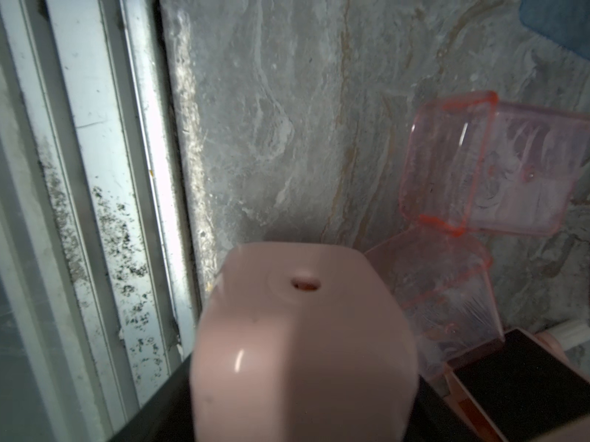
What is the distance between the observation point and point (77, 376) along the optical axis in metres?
0.137

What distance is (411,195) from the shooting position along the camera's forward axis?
127 millimetres

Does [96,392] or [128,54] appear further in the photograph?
[96,392]

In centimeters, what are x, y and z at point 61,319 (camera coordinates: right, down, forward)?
(-11.9, 4.7, 12.8)

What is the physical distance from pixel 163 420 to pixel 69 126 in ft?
0.383

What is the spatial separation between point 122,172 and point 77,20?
0.057m

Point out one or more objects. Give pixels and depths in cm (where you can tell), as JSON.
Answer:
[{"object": "speck-soiled metal rail", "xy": [98, 190], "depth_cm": 11.5}, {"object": "grey marbled counter", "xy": [260, 95], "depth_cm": 11.0}, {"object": "clear pink tray", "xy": [448, 294]}]

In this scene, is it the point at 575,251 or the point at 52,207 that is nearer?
the point at 52,207

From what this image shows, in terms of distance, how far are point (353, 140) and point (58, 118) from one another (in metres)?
0.130

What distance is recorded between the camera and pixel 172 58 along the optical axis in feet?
0.343

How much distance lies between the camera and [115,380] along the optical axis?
0.459 ft

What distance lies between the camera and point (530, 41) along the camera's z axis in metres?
0.113

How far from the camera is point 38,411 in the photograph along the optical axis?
140 millimetres

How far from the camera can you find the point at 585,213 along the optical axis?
137 millimetres

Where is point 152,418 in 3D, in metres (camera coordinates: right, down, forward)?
(-0.035, 0.046, 0.062)

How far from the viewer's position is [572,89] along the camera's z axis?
0.392 feet

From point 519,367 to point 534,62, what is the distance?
140 millimetres
